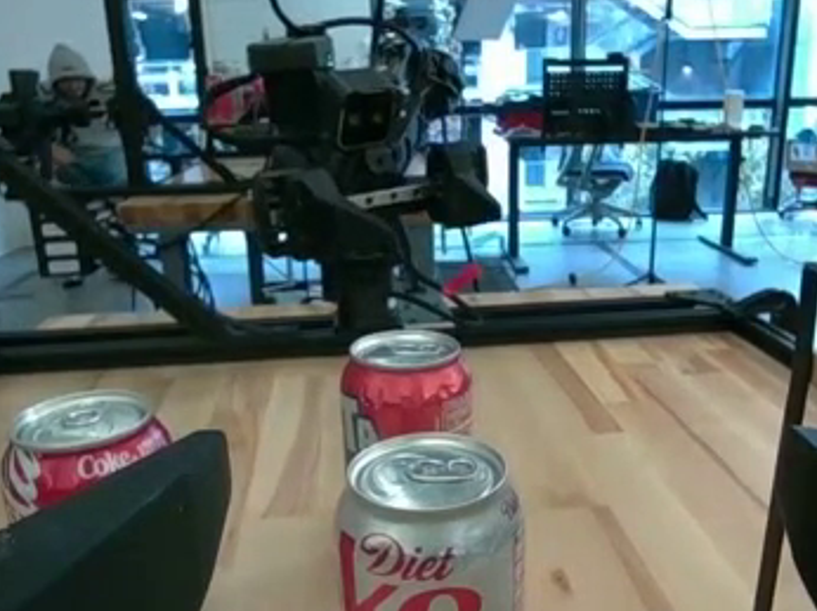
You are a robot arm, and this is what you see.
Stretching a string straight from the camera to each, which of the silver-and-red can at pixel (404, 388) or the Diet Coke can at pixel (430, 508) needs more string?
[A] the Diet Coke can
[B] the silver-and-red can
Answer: [B] the silver-and-red can
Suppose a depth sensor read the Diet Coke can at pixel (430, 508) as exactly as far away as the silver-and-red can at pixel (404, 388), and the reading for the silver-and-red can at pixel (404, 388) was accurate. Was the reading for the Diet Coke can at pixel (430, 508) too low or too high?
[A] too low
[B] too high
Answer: [B] too high
